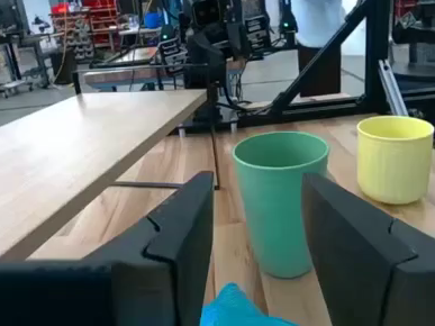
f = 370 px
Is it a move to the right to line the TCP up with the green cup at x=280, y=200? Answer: yes
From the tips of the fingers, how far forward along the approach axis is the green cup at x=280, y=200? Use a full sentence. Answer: Along the tool axis, the green cup at x=280, y=200 sits beyond the tool tip by 16.3 cm.
